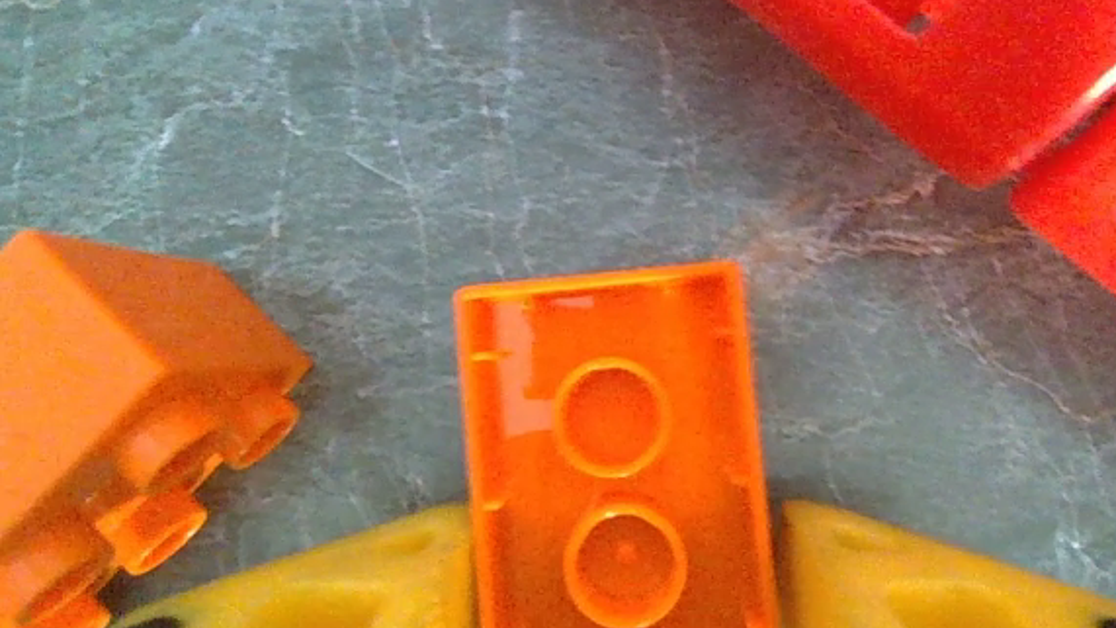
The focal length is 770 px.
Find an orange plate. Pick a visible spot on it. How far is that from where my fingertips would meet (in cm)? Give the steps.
Where the fingertips would meet: at (636, 539), depth ≈ 9.3 cm
Orange plate: at (628, 605), depth ≈ 8.3 cm
Forward = object depth - fingertip depth = 8.3 - 9.3 = -1.0 cm
Right of the fingertips ≈ -0.1 cm
Down from the fingertips ≈ 0.3 cm
Distance = √(forward² + right² + down²) = √((-1.0)² + (-0.1)² + 0.3²) = 1.0 cm
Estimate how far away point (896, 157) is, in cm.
10.0
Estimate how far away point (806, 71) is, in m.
0.102
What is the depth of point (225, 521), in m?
0.096
